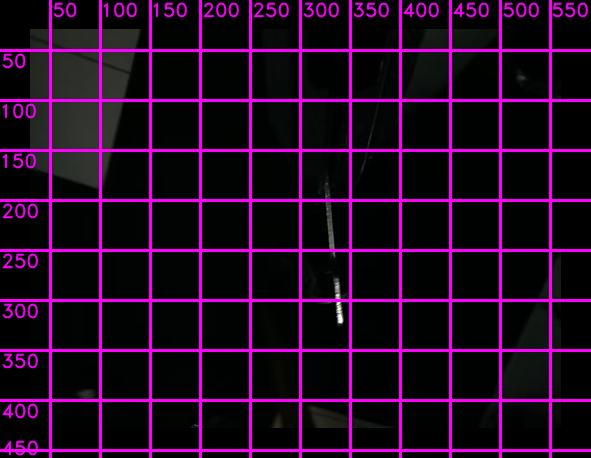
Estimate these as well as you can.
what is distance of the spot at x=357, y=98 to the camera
In camera coordinates, the spot at x=357, y=98 has a depth of 2.8 inches.
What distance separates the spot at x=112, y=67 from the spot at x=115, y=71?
The vector from the spot at x=112, y=67 to the spot at x=115, y=71 has a length of 0.4 inches.
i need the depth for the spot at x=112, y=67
Seen from the camera, the spot at x=112, y=67 lies at a depth of 24.8 inches.
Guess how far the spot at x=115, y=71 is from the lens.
The camera is separated from the spot at x=115, y=71 by 24.9 inches.
